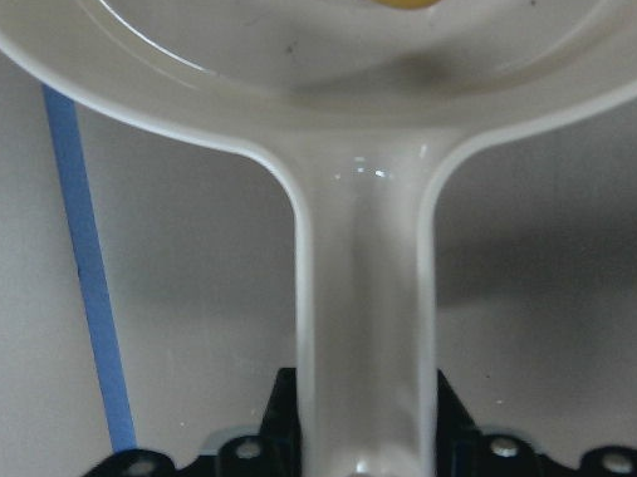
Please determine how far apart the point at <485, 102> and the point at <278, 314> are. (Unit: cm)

9.6 centimeters.

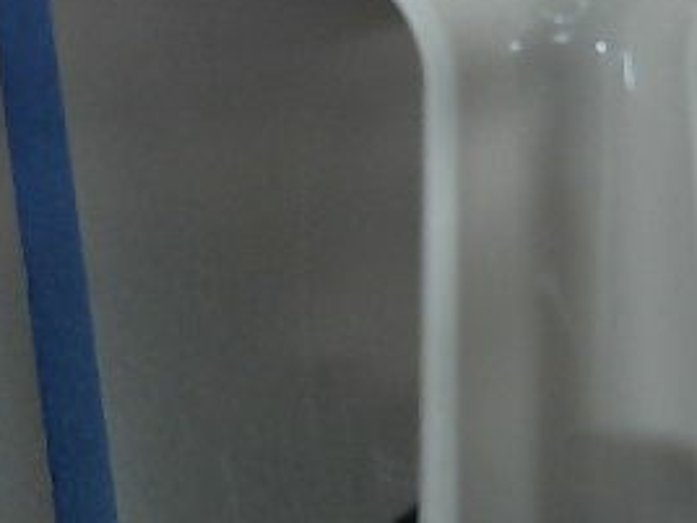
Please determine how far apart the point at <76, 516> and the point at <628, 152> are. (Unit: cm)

11.1 centimeters.

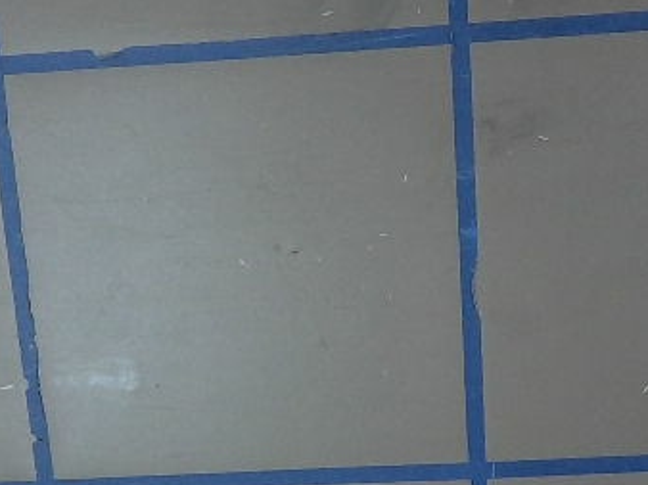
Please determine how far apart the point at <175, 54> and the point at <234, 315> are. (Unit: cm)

14.3 centimeters.

